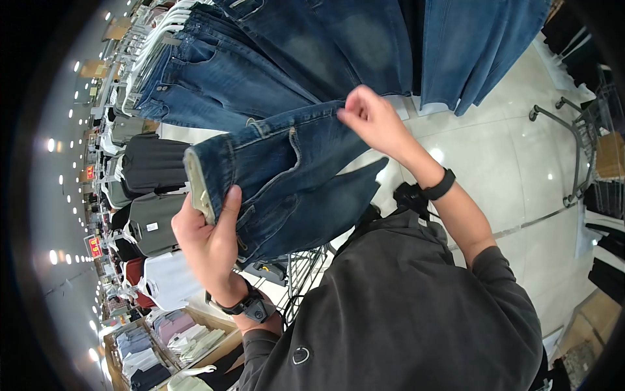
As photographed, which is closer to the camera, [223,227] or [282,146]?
[223,227]

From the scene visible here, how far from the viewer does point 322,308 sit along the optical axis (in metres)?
0.301

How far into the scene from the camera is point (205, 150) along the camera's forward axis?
4.89 inches

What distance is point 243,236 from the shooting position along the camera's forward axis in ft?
0.732

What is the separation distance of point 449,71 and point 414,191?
2.250ft

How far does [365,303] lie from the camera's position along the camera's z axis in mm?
240

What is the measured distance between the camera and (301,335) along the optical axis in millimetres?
245

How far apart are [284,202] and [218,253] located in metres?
0.154

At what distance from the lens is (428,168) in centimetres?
27.0

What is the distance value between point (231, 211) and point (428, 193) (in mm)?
278

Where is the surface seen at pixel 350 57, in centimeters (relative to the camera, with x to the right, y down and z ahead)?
(5.2, -50.4, 55.7)

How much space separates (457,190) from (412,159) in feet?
0.305

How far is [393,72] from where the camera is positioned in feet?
2.085

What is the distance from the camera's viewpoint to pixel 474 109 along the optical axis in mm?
1149

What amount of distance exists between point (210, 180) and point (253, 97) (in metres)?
0.673

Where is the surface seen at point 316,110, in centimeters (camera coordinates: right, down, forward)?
(-2.4, -12.0, 23.9)

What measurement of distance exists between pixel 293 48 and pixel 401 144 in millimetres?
513

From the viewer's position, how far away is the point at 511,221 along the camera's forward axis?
116.5 centimetres

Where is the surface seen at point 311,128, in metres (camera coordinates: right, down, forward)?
(-0.030, -0.094, 0.242)
